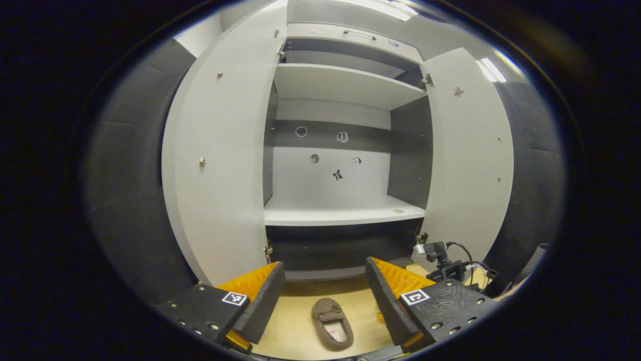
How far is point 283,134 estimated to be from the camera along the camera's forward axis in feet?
1.815

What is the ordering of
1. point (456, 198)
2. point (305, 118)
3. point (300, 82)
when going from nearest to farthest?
point (456, 198) → point (300, 82) → point (305, 118)

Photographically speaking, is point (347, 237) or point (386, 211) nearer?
point (386, 211)

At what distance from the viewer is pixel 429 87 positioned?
0.347 meters

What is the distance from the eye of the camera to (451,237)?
0.292 meters

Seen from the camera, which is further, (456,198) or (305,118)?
(305,118)

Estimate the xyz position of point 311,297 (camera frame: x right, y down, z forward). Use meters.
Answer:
(-0.028, 0.398, 0.368)

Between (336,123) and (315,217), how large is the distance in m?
0.412

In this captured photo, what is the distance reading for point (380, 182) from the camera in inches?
25.05

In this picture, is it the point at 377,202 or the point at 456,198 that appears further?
the point at 377,202

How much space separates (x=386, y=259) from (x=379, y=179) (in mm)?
362

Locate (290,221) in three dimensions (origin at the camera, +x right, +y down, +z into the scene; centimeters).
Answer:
(-7.3, 10.4, 36.5)

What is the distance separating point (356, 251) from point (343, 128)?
516mm

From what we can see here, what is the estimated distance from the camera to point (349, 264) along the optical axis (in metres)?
0.423

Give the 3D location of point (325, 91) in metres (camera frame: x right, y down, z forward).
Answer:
(0.016, -0.365, 0.478)

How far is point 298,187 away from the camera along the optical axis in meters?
0.589

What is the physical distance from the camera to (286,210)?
0.432 metres

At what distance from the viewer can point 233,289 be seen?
0.242 feet

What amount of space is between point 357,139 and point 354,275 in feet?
1.769

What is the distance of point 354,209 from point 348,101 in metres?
0.468

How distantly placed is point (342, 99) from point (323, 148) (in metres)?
0.237

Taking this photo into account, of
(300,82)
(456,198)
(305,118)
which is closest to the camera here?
(456,198)

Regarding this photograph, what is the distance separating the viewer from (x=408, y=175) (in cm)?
51.5
